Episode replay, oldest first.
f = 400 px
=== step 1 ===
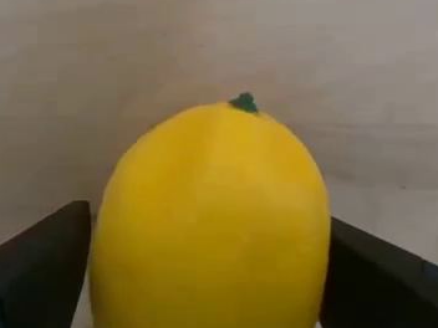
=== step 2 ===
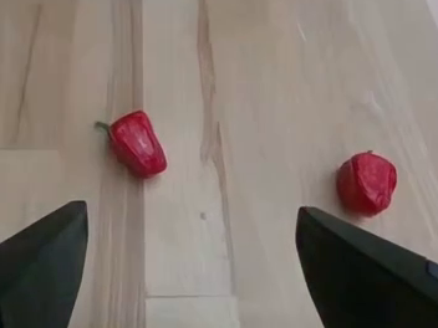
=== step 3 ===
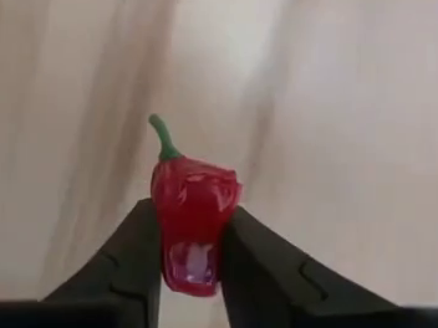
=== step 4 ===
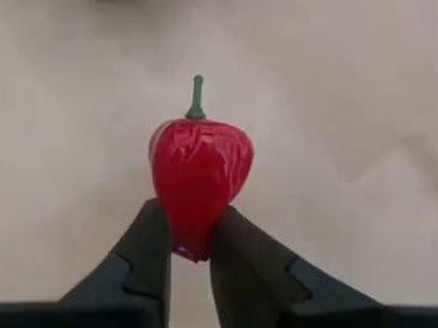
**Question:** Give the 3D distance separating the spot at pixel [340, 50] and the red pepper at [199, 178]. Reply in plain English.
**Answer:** Straight line: 5.9 inches.

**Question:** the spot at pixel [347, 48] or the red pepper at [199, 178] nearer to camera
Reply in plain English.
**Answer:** The red pepper at [199, 178] is closest.

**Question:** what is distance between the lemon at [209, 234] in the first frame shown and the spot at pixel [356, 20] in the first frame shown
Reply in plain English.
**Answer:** roughly 2.9 inches

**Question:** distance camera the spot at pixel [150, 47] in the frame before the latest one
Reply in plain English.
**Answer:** Close to 5.8 inches.

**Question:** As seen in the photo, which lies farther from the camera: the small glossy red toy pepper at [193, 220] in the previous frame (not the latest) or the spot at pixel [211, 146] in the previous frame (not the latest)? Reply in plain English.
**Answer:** The spot at pixel [211, 146] in the previous frame (not the latest) sits farther back.

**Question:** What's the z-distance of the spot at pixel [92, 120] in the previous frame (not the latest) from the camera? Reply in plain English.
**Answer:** It's 5.9 inches away.

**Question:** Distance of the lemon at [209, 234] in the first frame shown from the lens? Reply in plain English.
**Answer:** It's about 3.1 inches away.

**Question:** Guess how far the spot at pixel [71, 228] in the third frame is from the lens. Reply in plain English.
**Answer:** That's 6.2 inches.

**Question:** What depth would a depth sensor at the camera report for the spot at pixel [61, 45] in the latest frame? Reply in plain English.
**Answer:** Roughly 8.1 inches from the viewpoint.

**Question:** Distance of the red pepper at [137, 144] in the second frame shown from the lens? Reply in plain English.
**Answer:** Maybe 8.3 inches.

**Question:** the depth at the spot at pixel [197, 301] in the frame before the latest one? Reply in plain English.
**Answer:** About 6.8 inches.

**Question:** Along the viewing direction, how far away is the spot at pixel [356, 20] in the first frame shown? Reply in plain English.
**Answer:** Estimated at 4.4 inches.

